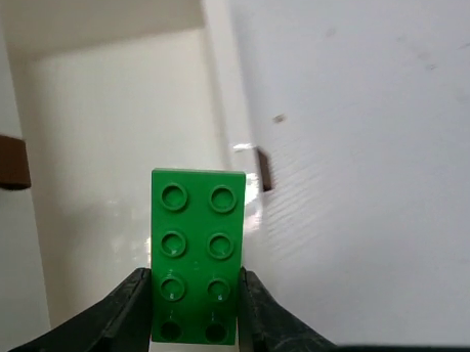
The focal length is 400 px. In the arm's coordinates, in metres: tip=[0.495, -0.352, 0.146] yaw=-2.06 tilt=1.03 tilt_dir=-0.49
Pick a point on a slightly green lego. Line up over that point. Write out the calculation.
Slightly green lego: pixel (196, 204)
Spot straight below the gripper: (195, 279)
Offset right in the image ≈ 0.002 m
Offset up in the image ≈ 0.025 m
Image right, in the arm's axes = (cos(yaw), sin(yaw)) = (cos(-2.06), sin(-2.06)) = (-0.470, -0.883)
Image up, in the arm's axes = (-sin(yaw), cos(yaw)) = (0.883, -0.470)
Move = offset right × image right + offset up × image up = 0.002 × (-0.470, -0.883) + 0.025 × (0.883, -0.470) = (0.021, -0.014) m
Target = tip + move = (0.495, -0.352) + (0.021, -0.014) = (0.516, -0.366) m
Length of the move = √(0.021² + (-0.014)²) = 0.025 m
Already lined up (within 0.02 m)? 0.025 ≥ 0.02, so no
